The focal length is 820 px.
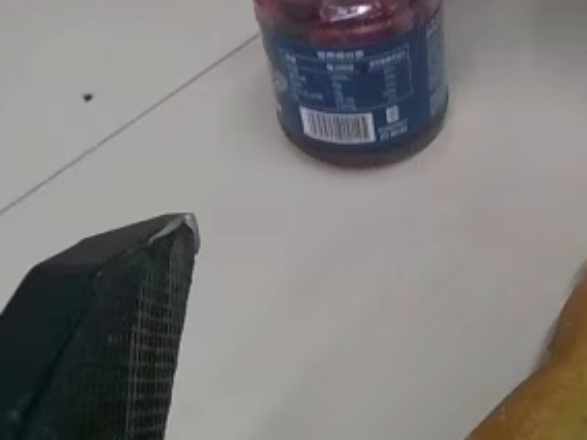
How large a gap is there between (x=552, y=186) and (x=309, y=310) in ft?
0.284

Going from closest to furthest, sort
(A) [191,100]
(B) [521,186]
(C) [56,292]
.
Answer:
1. (C) [56,292]
2. (B) [521,186]
3. (A) [191,100]

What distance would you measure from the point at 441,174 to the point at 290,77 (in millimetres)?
59

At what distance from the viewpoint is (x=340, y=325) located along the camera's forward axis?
233mm

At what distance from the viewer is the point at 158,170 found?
0.287m

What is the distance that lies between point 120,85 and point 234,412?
151 mm

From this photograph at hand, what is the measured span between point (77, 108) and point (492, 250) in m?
0.166

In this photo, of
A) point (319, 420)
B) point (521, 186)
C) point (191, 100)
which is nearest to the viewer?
point (319, 420)

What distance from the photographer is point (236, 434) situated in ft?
0.711

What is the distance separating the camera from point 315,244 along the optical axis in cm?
25.5

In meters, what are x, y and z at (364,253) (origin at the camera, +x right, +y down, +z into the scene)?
(0.022, 0.010, 0.249)

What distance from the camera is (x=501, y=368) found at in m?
0.215

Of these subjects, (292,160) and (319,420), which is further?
(292,160)

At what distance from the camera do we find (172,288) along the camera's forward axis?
0.316 ft

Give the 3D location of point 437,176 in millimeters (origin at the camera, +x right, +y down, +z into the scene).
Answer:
(47, -14, 264)

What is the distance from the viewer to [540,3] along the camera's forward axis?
0.315m

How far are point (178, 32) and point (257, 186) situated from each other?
98 mm

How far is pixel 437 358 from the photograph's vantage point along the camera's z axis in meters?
0.220

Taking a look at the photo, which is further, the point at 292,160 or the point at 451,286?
the point at 292,160

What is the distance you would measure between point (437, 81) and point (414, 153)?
27 millimetres

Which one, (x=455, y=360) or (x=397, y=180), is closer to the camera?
(x=455, y=360)

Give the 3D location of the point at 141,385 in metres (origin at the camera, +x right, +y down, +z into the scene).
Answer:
(-0.015, 0.016, 0.086)

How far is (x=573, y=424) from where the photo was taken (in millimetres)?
177
